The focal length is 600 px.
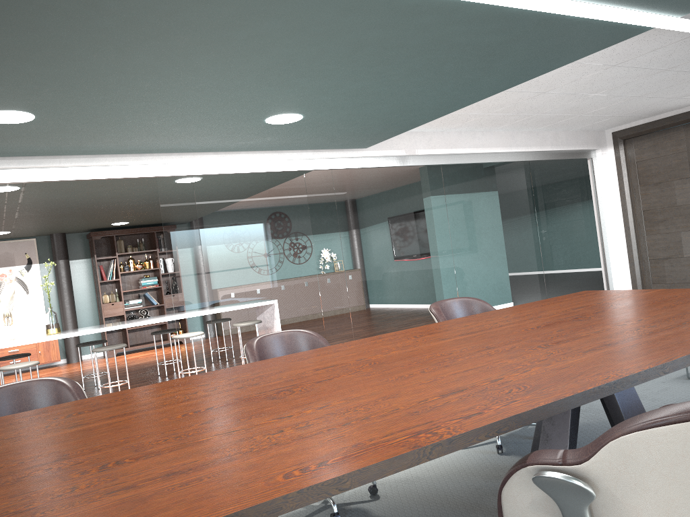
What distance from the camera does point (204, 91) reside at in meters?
3.11

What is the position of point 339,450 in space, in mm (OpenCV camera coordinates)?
(-10, 374, 1165)

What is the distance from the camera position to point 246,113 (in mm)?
3662

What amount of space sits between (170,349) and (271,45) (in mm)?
7574

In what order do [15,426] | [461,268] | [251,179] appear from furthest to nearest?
[461,268], [251,179], [15,426]

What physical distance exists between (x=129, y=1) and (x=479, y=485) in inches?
93.7

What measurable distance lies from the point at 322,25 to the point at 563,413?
5.93 feet

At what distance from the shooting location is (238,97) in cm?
331

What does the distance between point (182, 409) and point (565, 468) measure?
1.06 meters

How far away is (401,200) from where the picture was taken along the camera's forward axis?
5.72 m

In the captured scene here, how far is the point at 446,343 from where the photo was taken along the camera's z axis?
7.38ft

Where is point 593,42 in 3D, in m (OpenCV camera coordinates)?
(1.31, -1.14, 3.14)

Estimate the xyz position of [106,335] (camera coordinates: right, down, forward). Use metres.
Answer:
(-3.72, 1.20, 9.30)

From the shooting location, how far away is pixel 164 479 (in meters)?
1.13

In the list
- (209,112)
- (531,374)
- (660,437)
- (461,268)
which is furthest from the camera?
(461,268)

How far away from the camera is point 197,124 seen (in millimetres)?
3782

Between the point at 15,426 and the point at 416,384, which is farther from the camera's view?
the point at 15,426

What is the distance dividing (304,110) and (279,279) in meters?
1.70

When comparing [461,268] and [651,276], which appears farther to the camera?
[651,276]

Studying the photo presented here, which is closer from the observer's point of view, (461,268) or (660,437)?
(660,437)

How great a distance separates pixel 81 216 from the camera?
24.9 ft

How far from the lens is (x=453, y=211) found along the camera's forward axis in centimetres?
605

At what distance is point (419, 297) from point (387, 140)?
1.52m
